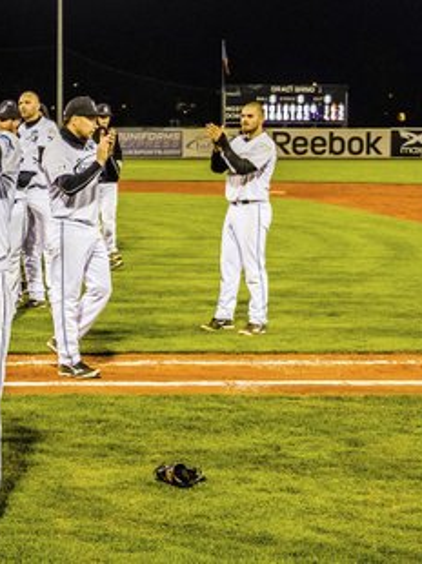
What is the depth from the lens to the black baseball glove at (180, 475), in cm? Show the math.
Edges: (153, 471), (206, 480)
Physical size parallel to the image plane: about 31.1 cm
Size in pixels = sqrt((206 - 153)^2 + (480 - 471)^2) = 54 px
Focal length: about 1380 px
Distance = focal length * physical size / size in pixels = 1380 * 31.1 / 54 = 794.8 cm
